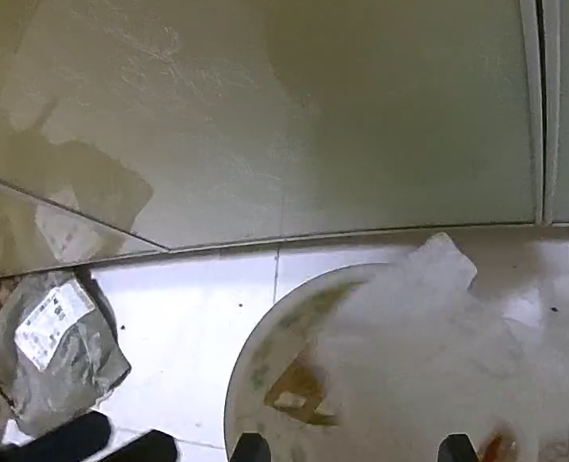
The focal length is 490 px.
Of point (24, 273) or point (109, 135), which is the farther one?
point (24, 273)

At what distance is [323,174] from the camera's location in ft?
0.972

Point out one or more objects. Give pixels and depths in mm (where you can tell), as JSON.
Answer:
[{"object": "white tissue", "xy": [441, 319]}, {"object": "crumpled grey parcel bag", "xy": [59, 352], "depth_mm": 556}, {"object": "round white bin", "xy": [244, 374]}, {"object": "small brown cardboard box", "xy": [295, 395]}]

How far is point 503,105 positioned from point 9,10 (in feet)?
0.665

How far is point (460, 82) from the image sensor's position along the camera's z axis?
185mm

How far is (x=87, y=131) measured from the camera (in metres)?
0.246

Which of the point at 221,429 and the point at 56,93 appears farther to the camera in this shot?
the point at 221,429

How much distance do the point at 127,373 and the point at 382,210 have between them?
0.386m

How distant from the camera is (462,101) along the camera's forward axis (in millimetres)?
198

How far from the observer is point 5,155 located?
0.271 meters

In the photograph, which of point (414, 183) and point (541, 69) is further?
point (414, 183)

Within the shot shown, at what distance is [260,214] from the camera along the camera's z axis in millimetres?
378

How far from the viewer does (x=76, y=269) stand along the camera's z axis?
25.59 inches

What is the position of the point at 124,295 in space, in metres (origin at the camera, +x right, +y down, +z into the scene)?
(-0.205, 0.075, 0.594)

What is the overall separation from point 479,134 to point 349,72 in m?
0.078

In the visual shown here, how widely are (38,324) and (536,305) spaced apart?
578mm

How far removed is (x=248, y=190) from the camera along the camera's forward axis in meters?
0.329

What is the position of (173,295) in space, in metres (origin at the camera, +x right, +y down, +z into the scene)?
(-0.130, 0.071, 0.557)
